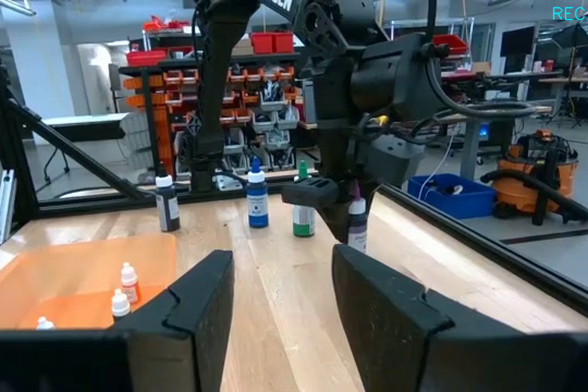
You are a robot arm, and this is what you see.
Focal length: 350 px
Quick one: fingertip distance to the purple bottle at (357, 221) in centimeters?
33.8
